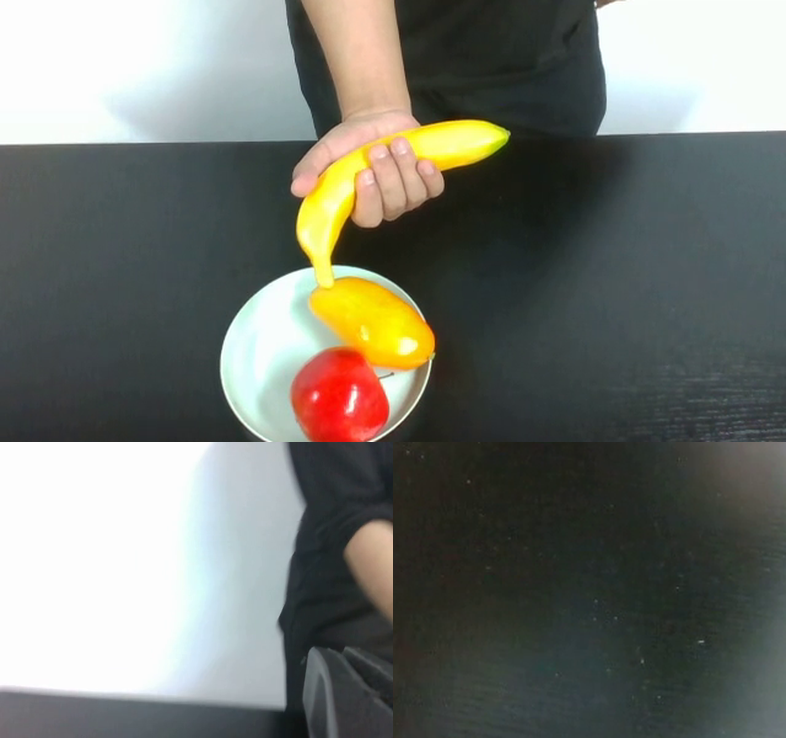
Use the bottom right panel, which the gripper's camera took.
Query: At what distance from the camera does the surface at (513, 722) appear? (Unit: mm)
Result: Approximately 361 mm
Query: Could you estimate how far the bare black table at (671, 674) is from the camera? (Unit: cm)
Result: Approximately 38.8 cm
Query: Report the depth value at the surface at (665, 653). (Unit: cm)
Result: Approximately 39.7 cm
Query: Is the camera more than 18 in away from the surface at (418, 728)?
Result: No
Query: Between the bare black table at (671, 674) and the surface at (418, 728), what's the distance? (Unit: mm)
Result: Approximately 107 mm
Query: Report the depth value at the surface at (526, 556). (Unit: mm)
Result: Approximately 439 mm
